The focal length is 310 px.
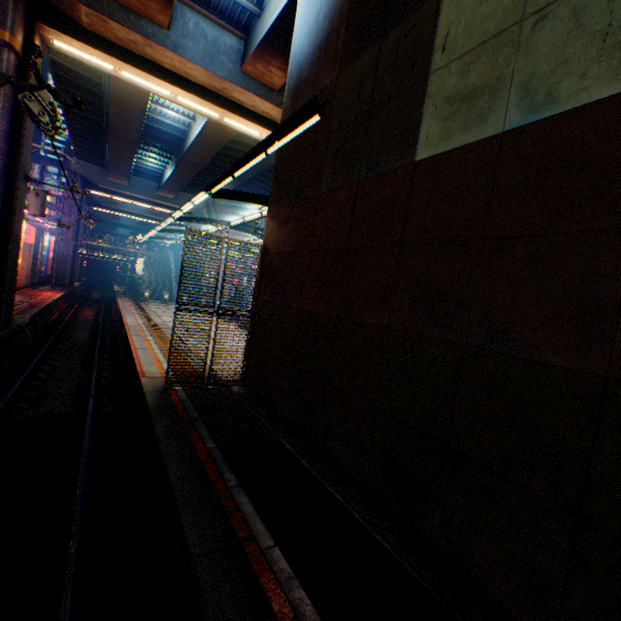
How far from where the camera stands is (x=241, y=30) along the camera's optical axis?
14773 mm

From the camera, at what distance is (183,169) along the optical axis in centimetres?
3069

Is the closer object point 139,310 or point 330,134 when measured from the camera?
point 330,134

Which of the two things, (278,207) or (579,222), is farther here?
(278,207)

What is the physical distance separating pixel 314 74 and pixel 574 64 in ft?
23.6

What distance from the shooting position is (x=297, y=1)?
11281 mm

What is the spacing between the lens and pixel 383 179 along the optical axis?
20.2ft

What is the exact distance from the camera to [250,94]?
15.8m

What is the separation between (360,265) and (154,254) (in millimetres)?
47234

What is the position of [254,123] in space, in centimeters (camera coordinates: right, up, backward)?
(-313, 1047, -1741)

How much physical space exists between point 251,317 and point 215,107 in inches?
493

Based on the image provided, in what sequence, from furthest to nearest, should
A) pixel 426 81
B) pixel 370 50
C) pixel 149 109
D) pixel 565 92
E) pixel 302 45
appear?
pixel 149 109 → pixel 302 45 → pixel 370 50 → pixel 426 81 → pixel 565 92

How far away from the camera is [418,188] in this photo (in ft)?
17.8

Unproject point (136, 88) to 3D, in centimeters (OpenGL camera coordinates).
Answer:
(-1025, 1305, -1828)

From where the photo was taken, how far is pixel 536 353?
371cm

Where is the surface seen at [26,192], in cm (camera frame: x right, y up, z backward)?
(-1241, 516, -1358)

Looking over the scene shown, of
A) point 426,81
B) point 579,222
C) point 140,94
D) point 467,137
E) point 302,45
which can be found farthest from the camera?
point 140,94

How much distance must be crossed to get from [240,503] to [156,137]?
107 feet

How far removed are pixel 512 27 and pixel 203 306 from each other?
358 inches

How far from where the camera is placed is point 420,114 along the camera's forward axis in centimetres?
556

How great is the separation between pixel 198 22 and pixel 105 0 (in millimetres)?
3618

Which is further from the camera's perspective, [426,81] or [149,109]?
[149,109]

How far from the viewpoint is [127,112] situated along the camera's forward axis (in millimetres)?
21156
